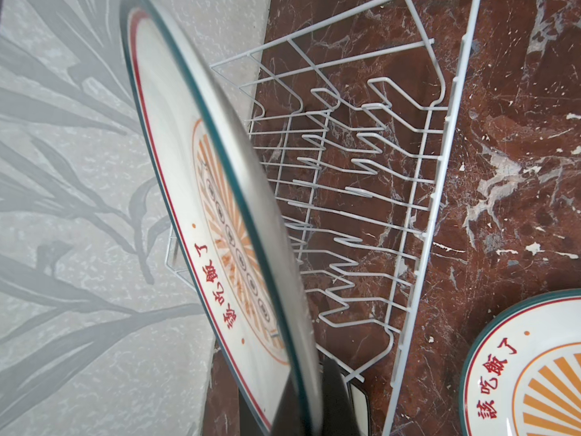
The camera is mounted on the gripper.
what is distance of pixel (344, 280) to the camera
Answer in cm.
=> 35.9 cm.
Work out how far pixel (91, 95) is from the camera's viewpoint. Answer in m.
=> 0.449 m.
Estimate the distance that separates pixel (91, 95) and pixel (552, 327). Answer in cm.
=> 62.3 cm.
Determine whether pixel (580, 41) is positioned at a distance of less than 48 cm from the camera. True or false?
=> True.
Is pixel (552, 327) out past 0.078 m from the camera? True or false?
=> True.
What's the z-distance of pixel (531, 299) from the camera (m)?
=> 0.197 m.
